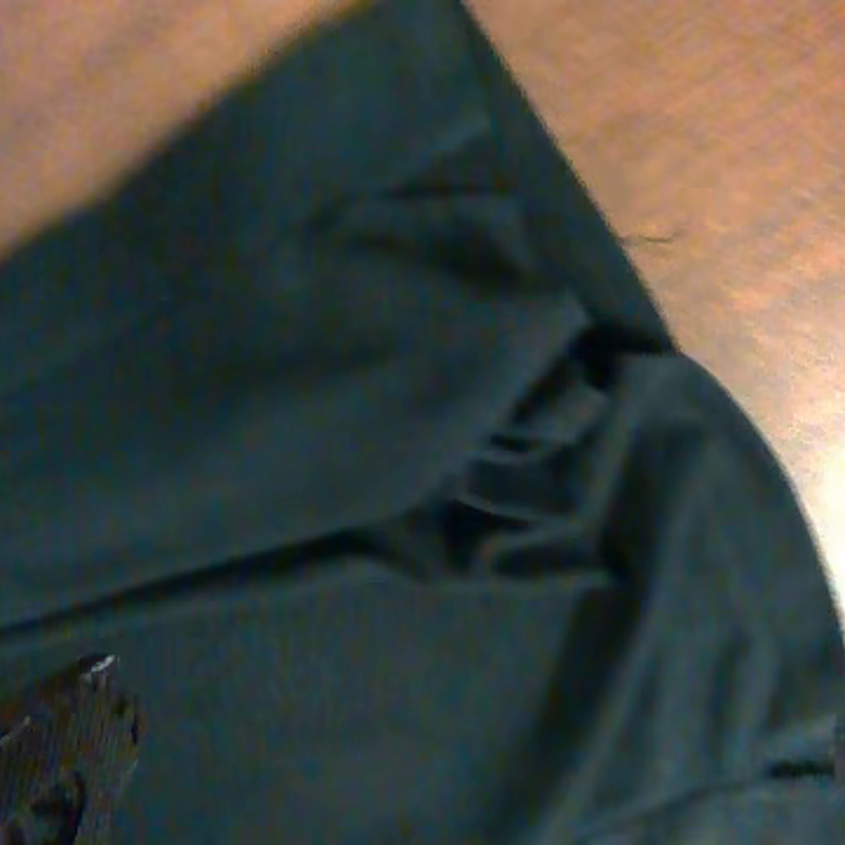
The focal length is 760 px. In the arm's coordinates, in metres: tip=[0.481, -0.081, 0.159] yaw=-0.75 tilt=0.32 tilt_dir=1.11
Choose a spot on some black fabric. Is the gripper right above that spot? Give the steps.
Black fabric: at (299, 447)
Spot straight below the gripper: (533, 466)
Offset right in the image ~ -0.081 m
Offset up in the image ~ 0.005 m
Image right, in the arm's axes = (cos(yaw), sin(yaw)) = (cos(-0.75), sin(-0.75)) = (0.732, -0.682)
Image up, in the arm's axes = (-sin(yaw), cos(yaw)) = (0.682, 0.732)
Move = offset right * image right + offset up * image up = -0.081 * (0.732, -0.682) + 0.005 * (0.682, 0.732) = (-0.056, 0.059) m
New position = tip + move = (0.481, -0.081) + (-0.056, 0.059) = (0.425, -0.022) m
Distance to move = sqrt((-0.056)**2 + 0.059**2) = 0.081 m
Lined up (within 0.02 m)? 0.081 >= 0.02, so no
